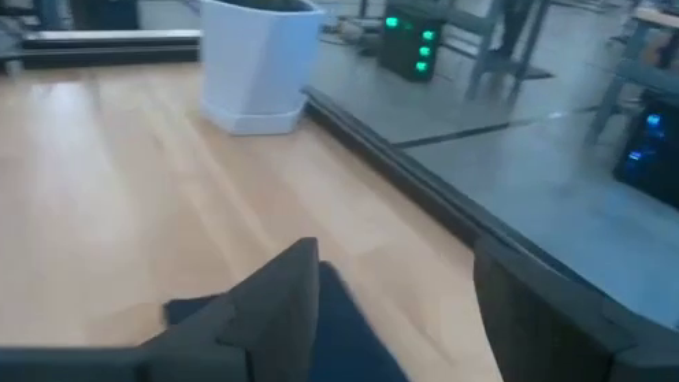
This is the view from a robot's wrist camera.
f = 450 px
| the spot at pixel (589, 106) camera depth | 132.8 inches. |
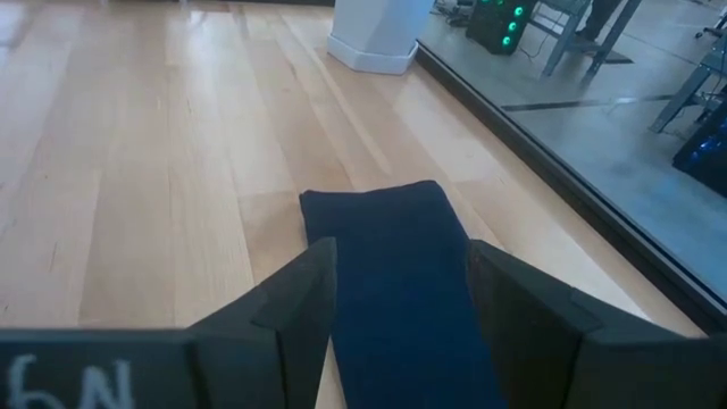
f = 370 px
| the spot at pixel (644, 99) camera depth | 112.1 inches. |
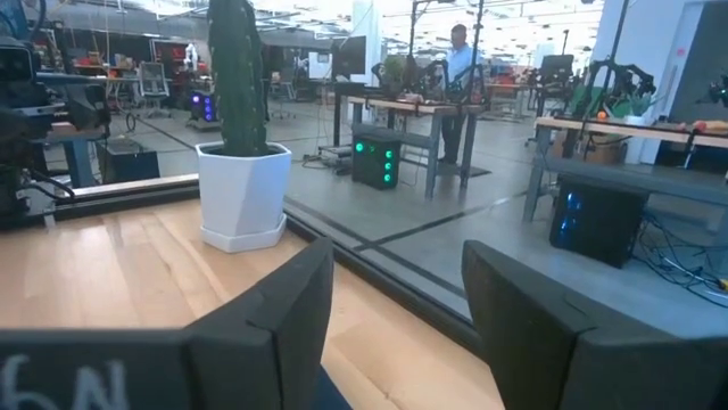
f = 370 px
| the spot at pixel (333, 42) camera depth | 138.7 inches. |
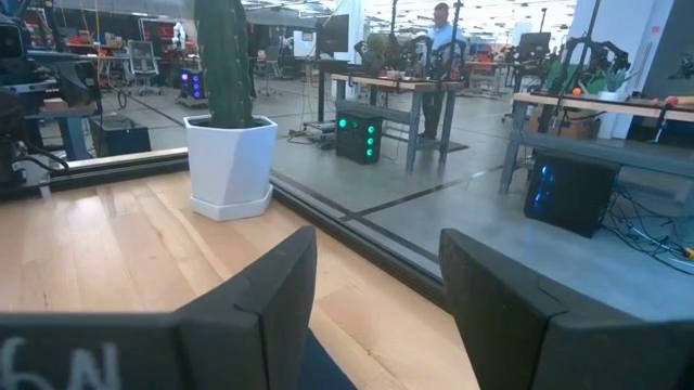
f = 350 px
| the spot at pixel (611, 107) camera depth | 82.0 inches. |
